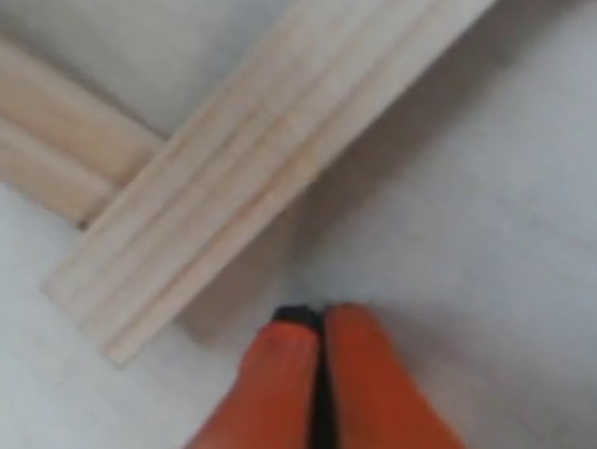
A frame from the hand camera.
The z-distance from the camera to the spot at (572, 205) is one hundred eleven millimetres.
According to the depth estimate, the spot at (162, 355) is one hundred thirty-seven millimetres from the camera.
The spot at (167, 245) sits one hundred fourteen millimetres from the camera.
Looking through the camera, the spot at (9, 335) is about one hundred forty-five millimetres away.
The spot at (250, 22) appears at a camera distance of one hundred sixteen millimetres.
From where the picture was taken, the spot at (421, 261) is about one hundred nineteen millimetres away.
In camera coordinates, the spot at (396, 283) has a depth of one hundred twenty-two millimetres.
